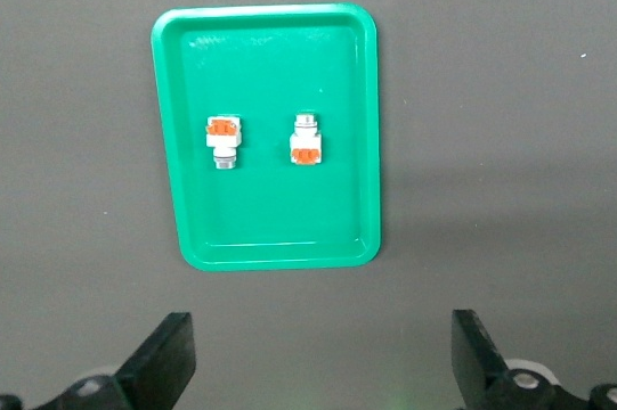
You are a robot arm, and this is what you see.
Prompt: Is the green tray located at (266, 65) leftward or rightward of the gripper?
Response: Left

Prompt: How far ahead, along the approach direction, is the green tray located at (266, 65) from the gripper fingers?
Response: 0.401 metres

Prompt: State the up/down offset of the green tray located at (266, 65) from the gripper's pointing line in the tool frame.
Response: Up: 0.162 metres

